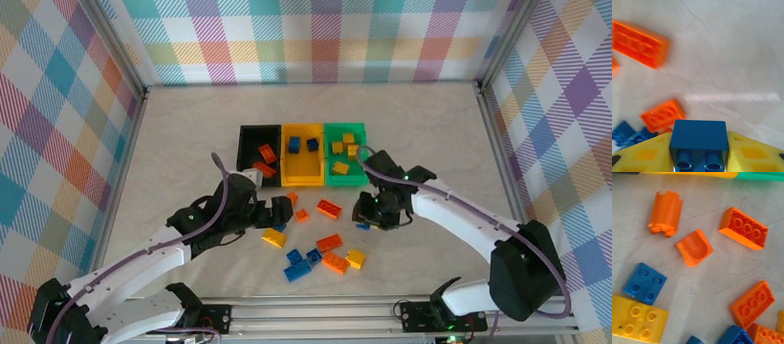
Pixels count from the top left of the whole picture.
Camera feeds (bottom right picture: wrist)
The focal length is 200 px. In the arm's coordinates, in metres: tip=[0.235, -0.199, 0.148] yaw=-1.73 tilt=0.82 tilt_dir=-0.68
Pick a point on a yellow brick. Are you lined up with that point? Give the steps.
Yellow brick: at (634, 318)
Where the gripper would land, going straight down: (639, 298)
Error right in the image ≈ -0.003 m
Error up in the image ≈ -0.018 m
Image right, in the arm's axes = (cos(yaw), sin(yaw)) = (cos(-1.73), sin(-1.73)) = (-0.159, -0.987)
Image up, in the arm's axes = (-sin(yaw), cos(yaw)) = (0.987, -0.159)
Move = error right × image right + error up × image up = -0.003 × (-0.159, -0.987) + (-0.018) × (0.987, -0.159) = (-0.017, 0.006) m
Goal = tip + move = (0.235, -0.199) + (-0.017, 0.006) = (0.218, -0.193) m
Length of the move = √((-0.017)² + 0.006²) = 0.018 m
Lined up (within 0.02 m)? 0.018 < 0.02, so yes
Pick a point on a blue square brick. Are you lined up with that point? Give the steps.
Blue square brick: at (645, 283)
Where the gripper would land, going straight down: (639, 298)
Error right in the image ≈ 0.005 m
Error up in the image ≈ 0.014 m
Image right, in the arm's axes = (cos(yaw), sin(yaw)) = (cos(-1.73), sin(-1.73)) = (-0.159, -0.987)
Image up, in the arm's axes = (-sin(yaw), cos(yaw)) = (0.987, -0.159)
Move = error right × image right + error up × image up = 0.005 × (-0.159, -0.987) + 0.014 × (0.987, -0.159) = (0.013, -0.007) m
Goal = tip + move = (0.235, -0.199) + (0.013, -0.007) = (0.248, -0.206) m
Length of the move = √(0.013² + (-0.007)²) = 0.015 m
Lined up (within 0.02 m)? 0.015 < 0.02, so yes
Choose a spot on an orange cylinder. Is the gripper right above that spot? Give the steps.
Orange cylinder: at (665, 213)
Where the gripper would land, going straight down: (639, 298)
Error right in the image ≈ 0.019 m
Error up in the image ≈ 0.084 m
Image right, in the arm's axes = (cos(yaw), sin(yaw)) = (cos(-1.73), sin(-1.73)) = (-0.159, -0.987)
Image up, in the arm's axes = (-sin(yaw), cos(yaw)) = (0.987, -0.159)
Move = error right × image right + error up × image up = 0.019 × (-0.159, -0.987) + 0.084 × (0.987, -0.159) = (0.080, -0.032) m
Goal = tip + move = (0.235, -0.199) + (0.080, -0.032) = (0.315, -0.231) m
Length of the move = √(0.080² + (-0.032)²) = 0.086 m
Lined up (within 0.02 m)? 0.086 ≥ 0.02, so no
